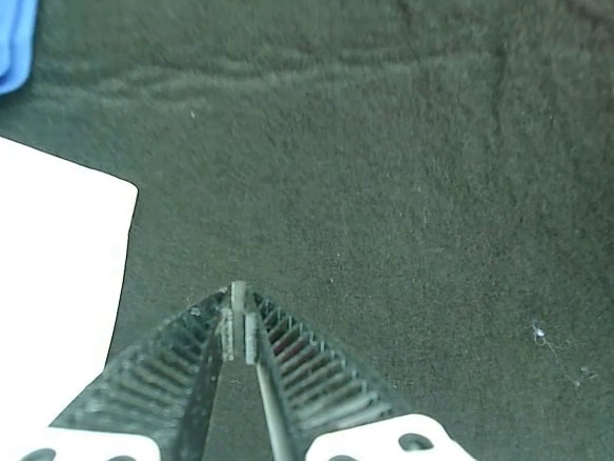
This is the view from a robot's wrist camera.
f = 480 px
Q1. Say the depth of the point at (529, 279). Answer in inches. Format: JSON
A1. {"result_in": 7.5}

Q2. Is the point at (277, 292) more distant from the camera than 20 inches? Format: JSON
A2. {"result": false}

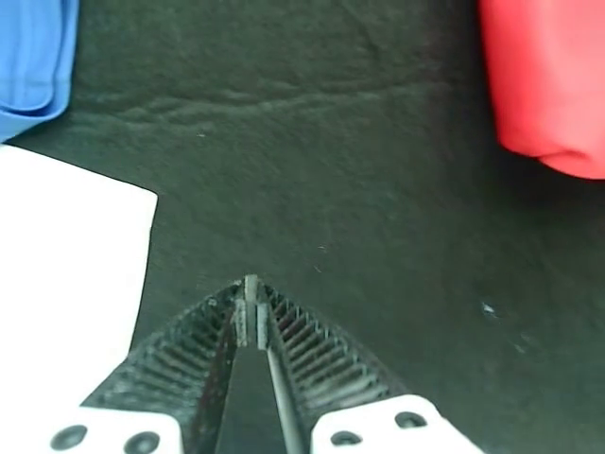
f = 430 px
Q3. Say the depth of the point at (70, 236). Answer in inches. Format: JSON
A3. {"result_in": 7.9}

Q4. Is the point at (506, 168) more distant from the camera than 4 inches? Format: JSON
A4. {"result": true}

